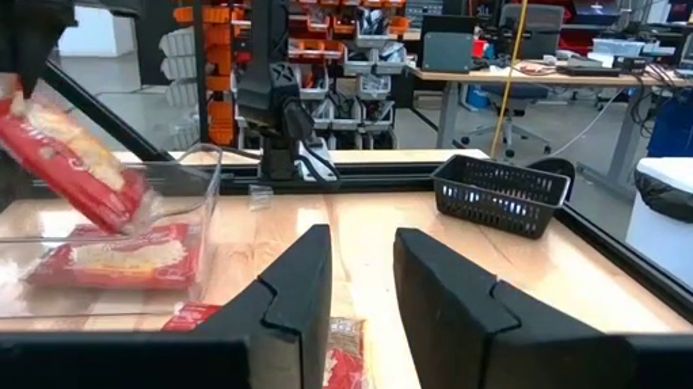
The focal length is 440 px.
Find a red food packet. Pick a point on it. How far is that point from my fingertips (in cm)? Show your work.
Where the fingertips would meet: at (361, 241), depth: about 10.9 cm
Red food packet: at (49, 142), depth: about 35.7 cm
Ahead = object depth - fingertip depth = 35.7 - 10.9 = 24.8 cm
Right of the fingertips: about -23.2 cm
Down from the fingertips: about -3.8 cm
Distance = sqrt(ahead^2 + right^2 + down^2) = sqrt(24.8^2 + (-23.2)^2 + (-3.8)^2) = 34.2 cm
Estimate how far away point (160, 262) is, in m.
0.38
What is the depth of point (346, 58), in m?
2.17
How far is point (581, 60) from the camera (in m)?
2.61
